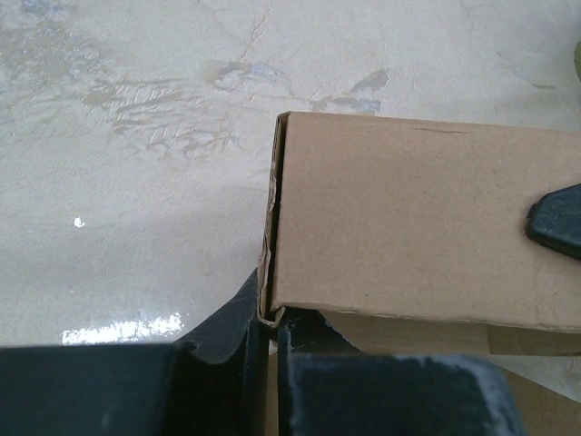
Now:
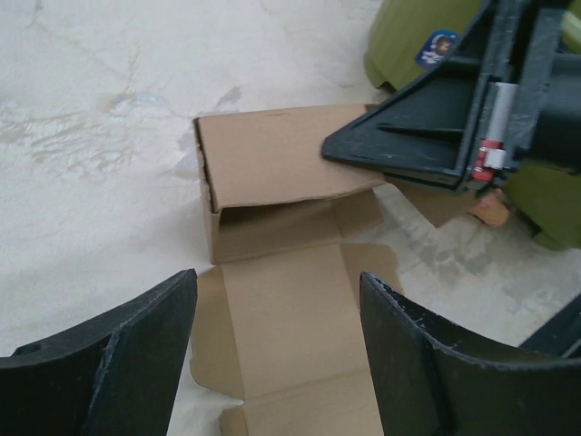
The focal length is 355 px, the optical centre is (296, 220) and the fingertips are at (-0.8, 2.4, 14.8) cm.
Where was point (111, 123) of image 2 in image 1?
[213, 96]
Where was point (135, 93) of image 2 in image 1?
[251, 63]
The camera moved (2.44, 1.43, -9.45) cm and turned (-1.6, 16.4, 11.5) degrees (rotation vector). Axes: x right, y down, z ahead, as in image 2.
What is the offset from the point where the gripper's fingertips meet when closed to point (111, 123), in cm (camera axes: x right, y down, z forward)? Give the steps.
In image 1: (213, 96)
Lens distortion: small
Without the rotation = (213, 96) rotated by (1.6, -16.4, -11.5) degrees = (65, 101)
Disparity in x = 65 - 111 = -46 px
Pixels from centre = 65 - 296 = -231 px
Depth = (focal length · move right - pixels from centre · move ahead) / disparity = (355 · 2.44 - (-231) · (-9.45)) / (-46) = (866.2 - 2182.95) / (-46) = -1316.75 / (-46) = 28.6 cm
Right of the camera ≈ -15.1 cm
Down from the camera ≈ -7.9 cm
From the fingertips = (right, down, depth) - fingertips = (-15.1, -7.9, 28.6) - (-0.8, 2.4, 14.8) = (-14.3, -10.3, 13.8) cm
Between the fingers? no
